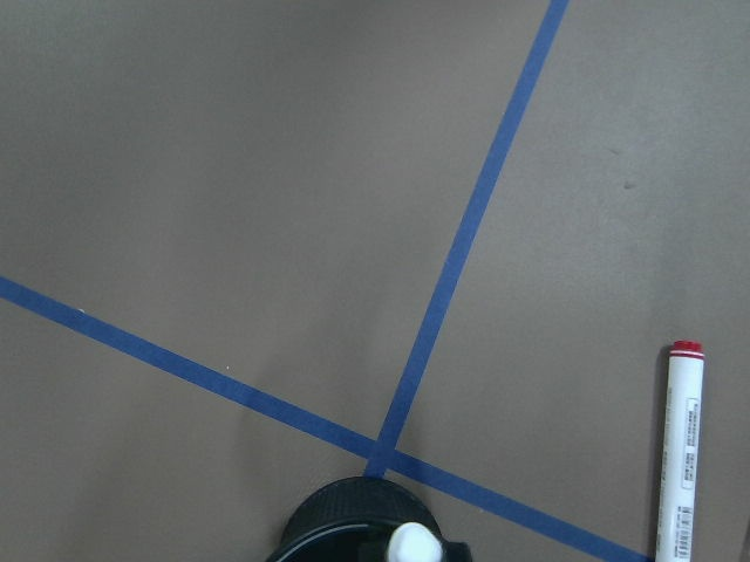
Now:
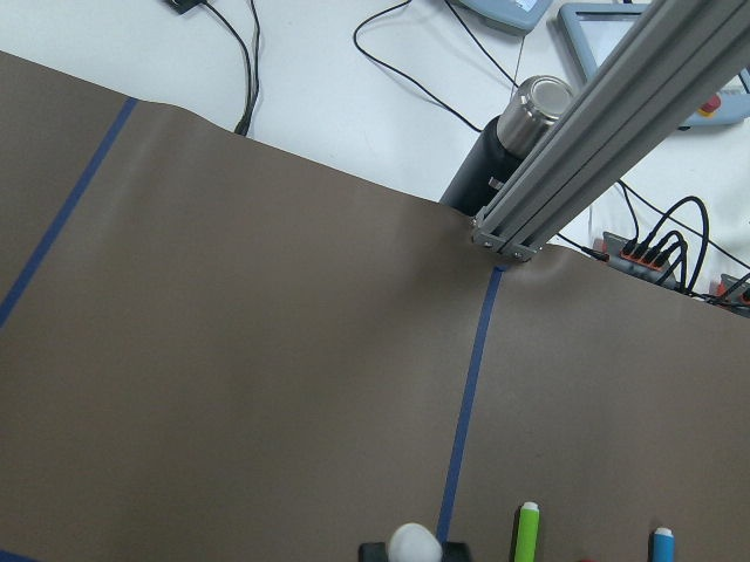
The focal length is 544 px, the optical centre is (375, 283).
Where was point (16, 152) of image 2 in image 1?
out of view
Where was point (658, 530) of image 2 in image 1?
out of view
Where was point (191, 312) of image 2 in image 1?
out of view
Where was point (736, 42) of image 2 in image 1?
out of view
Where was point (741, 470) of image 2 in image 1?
out of view
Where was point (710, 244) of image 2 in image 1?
out of view
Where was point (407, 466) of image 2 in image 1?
[407, 176]
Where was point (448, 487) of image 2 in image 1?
[468, 213]
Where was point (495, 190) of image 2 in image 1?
out of view
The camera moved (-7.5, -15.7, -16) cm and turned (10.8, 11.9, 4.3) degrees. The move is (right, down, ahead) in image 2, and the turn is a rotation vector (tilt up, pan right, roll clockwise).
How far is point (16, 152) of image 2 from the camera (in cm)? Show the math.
Same point in image 1: out of view, so can't triangulate
Depth ≈ 49.4 cm
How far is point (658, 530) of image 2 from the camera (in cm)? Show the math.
Same point in image 1: out of view, so can't triangulate
Depth ≈ 48.2 cm
